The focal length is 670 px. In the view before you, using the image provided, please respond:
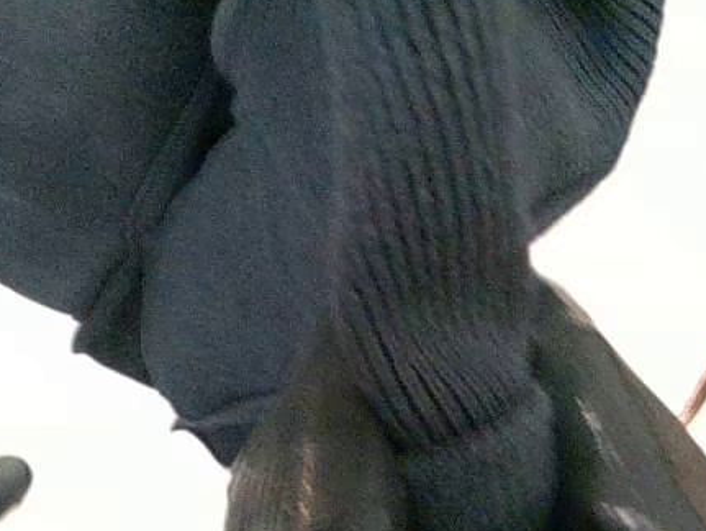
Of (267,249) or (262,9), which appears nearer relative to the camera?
(262,9)

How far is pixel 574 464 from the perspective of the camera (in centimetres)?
6.0

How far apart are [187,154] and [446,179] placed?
0.260 ft

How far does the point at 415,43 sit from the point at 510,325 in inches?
1.04

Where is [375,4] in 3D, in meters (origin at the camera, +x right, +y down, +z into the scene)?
(0.002, -0.022, 0.057)

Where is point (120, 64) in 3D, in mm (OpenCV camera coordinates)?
(-40, -35, 115)

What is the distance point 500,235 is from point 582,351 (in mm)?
18

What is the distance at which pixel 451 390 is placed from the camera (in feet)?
0.20

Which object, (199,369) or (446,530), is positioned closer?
(446,530)

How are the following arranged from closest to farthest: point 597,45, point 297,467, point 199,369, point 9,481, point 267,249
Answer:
point 297,467
point 597,45
point 267,249
point 199,369
point 9,481

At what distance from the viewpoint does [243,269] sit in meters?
0.12

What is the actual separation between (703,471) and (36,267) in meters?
0.14

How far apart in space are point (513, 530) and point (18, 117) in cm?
11.5

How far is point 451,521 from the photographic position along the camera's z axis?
0.197ft

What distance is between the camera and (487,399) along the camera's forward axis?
0.06 metres

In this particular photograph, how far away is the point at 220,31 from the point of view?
3.63 inches

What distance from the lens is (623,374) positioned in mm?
68

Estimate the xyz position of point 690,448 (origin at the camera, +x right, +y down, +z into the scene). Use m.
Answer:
(0.032, 0.018, 0.064)

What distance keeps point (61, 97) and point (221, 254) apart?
0.04m

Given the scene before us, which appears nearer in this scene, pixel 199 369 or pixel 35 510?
pixel 199 369

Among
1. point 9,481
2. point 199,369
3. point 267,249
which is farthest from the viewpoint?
point 9,481

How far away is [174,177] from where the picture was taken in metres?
0.13

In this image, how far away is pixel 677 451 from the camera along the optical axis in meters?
0.06
